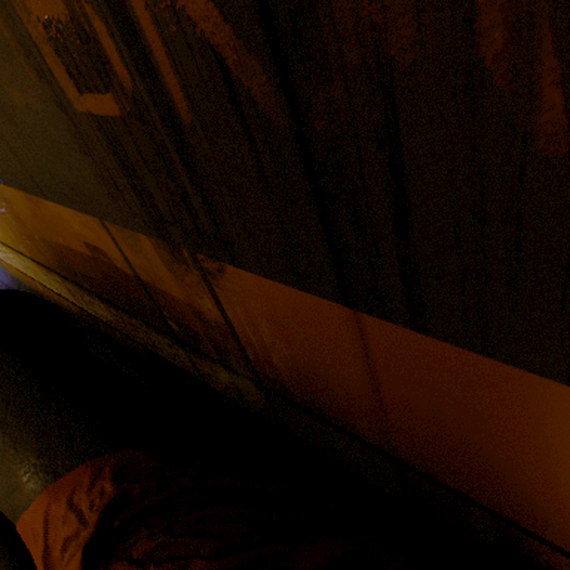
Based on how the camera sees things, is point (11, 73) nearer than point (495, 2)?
No

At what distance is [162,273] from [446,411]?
157 centimetres

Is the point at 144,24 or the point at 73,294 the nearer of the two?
the point at 144,24

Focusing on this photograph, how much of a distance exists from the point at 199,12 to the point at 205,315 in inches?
67.4

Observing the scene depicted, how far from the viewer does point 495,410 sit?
152 centimetres

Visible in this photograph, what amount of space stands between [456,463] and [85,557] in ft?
4.52

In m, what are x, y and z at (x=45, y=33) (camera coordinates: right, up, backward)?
(-0.85, 0.89, -1.59)

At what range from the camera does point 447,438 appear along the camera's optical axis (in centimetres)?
184

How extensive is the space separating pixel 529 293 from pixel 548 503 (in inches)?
39.9

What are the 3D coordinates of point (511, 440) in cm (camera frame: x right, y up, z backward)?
(72, -48, -158)

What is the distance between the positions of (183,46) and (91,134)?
0.89 metres

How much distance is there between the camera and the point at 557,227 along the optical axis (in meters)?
0.93

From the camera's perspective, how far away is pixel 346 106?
1027 millimetres

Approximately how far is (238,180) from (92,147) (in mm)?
887

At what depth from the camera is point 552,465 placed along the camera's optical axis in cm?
153

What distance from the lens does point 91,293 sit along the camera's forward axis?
3.98 m

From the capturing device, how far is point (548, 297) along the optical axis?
107cm

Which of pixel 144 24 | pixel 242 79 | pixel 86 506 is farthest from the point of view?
pixel 86 506

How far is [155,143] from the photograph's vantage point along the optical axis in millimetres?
1653

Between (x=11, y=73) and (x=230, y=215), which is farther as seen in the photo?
(x=11, y=73)

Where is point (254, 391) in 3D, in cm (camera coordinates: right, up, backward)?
(-19, -63, -297)

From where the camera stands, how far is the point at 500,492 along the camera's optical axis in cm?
187

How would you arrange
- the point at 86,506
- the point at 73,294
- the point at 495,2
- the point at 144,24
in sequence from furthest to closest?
the point at 73,294 > the point at 86,506 > the point at 144,24 > the point at 495,2
